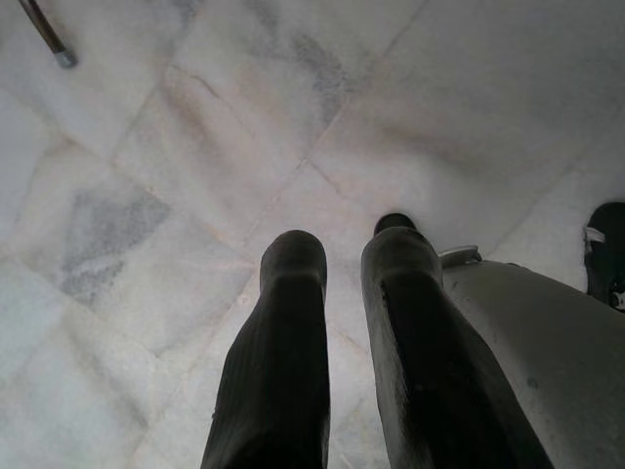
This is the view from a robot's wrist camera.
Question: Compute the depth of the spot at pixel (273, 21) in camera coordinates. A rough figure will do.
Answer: 58 centimetres

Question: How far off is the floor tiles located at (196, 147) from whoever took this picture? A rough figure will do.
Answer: 61 centimetres

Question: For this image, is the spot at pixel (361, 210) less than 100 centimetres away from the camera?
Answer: yes

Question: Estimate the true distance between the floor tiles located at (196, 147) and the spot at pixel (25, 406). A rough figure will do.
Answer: 56 centimetres

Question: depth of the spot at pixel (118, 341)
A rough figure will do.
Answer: 67 centimetres

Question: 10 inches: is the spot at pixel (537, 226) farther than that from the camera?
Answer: yes

